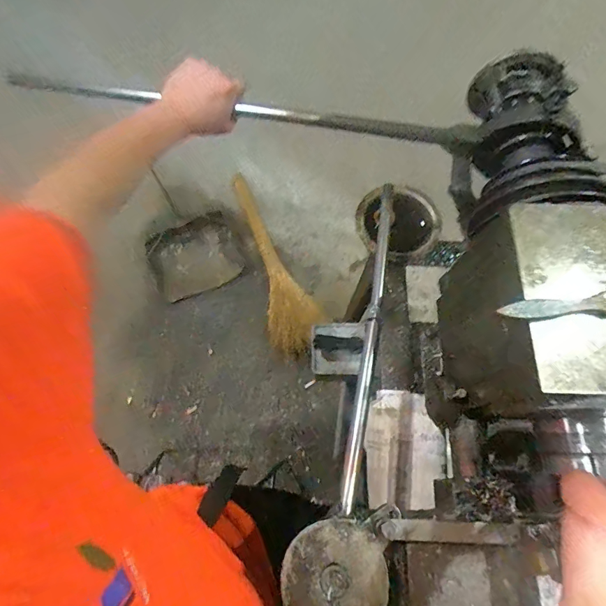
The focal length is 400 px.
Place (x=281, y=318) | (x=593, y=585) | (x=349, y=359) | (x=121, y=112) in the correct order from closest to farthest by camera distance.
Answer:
(x=593, y=585)
(x=121, y=112)
(x=349, y=359)
(x=281, y=318)

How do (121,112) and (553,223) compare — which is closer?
(553,223)

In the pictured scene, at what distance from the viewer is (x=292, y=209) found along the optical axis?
5.296ft

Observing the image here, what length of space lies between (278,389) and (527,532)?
1004 millimetres

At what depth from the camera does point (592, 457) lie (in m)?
0.347

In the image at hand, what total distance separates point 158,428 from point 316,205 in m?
0.990

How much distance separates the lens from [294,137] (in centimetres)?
140.6

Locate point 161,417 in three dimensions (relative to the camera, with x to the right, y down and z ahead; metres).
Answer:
(-0.444, 0.361, 1.261)

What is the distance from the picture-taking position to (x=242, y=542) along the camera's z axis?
1.674 feet

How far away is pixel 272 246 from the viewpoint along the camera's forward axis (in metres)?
1.459

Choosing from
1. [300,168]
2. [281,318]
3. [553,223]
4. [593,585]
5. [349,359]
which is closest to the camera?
[593,585]

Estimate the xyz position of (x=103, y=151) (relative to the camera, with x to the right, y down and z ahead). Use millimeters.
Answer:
(-287, -218, 577)

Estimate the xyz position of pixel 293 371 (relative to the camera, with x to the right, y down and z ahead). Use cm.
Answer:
(-3.1, 22.6, 133.4)

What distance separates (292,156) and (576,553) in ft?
4.623

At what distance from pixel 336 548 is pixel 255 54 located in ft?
2.548

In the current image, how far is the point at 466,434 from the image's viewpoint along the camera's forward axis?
473mm

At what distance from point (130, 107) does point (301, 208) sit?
3.505 feet

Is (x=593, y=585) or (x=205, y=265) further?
(x=205, y=265)

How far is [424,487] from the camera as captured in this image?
539 millimetres

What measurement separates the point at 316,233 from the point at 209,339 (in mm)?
594

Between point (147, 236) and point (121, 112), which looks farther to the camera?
point (147, 236)

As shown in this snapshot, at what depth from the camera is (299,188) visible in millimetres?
1565

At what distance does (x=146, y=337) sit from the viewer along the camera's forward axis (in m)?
1.335
